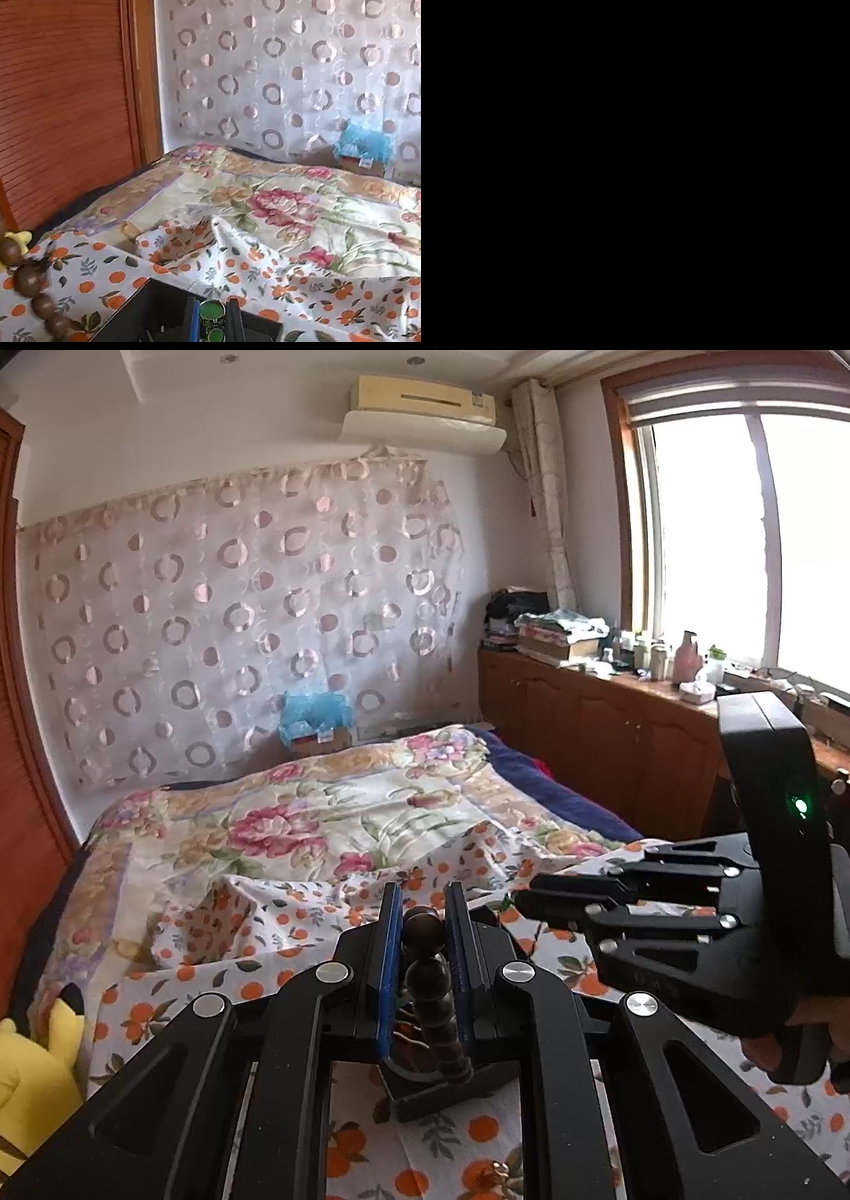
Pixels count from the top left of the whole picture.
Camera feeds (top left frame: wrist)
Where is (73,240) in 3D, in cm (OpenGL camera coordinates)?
(-20.8, -9.8, -41.5)

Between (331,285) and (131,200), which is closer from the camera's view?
(331,285)

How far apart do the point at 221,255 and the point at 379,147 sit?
4.938 ft

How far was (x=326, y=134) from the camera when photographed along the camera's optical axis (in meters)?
1.909

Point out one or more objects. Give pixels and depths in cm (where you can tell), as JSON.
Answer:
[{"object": "brown bead bracelet", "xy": [18, 290]}, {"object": "green-stone chain", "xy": [212, 325]}, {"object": "bed", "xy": [360, 217], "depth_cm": 96.6}]

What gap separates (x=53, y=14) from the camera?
847 millimetres

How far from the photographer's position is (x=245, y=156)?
147.0 centimetres

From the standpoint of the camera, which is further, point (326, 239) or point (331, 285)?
point (326, 239)

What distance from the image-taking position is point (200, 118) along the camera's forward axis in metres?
2.266

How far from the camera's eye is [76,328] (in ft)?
0.860

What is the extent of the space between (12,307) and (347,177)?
127.1 cm

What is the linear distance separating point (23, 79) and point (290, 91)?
1.579 m

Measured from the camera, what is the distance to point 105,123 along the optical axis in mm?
1187

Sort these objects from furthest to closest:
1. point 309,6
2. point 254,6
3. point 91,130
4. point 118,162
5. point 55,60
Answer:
point 254,6 > point 309,6 > point 118,162 > point 91,130 > point 55,60

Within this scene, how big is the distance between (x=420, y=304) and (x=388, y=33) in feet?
5.490

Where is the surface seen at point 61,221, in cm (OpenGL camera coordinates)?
(-48.7, -14.6, -89.4)

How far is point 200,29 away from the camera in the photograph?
2.006 m

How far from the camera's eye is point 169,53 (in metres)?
2.171
